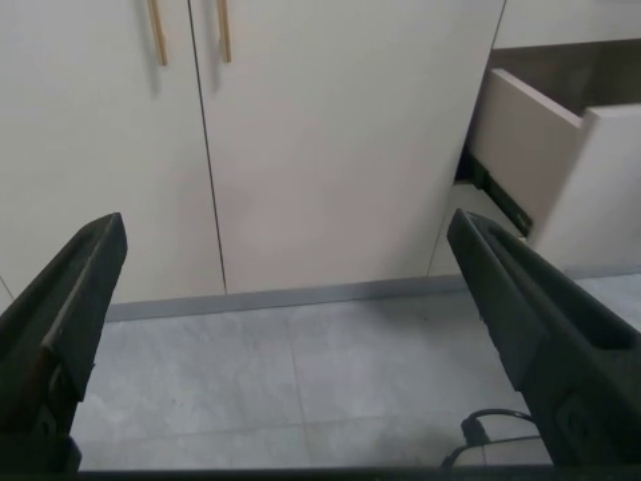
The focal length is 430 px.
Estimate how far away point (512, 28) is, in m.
0.587
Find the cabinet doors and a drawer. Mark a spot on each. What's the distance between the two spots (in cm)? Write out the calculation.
Cabinet doors: at (341, 135), depth ~ 66.9 cm
Drawer: at (620, 162), depth ~ 49.8 cm
Offset across the image ~ 30.4 cm
Depth offset = 66.9 - 49.8 = 17.1 cm
Distance = sqrt(offset across the image**2 + depth offset**2) = sqrt(30.4**2 + 17.1**2) = 34.9 cm
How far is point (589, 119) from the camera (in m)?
0.471
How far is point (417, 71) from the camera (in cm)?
61.3
